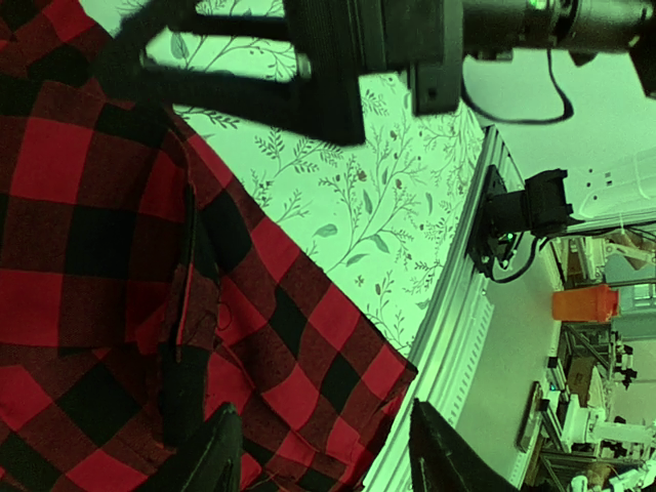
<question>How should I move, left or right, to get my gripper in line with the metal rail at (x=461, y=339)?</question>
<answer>Right.</answer>
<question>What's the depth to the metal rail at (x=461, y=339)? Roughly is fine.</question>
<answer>410 mm.</answer>
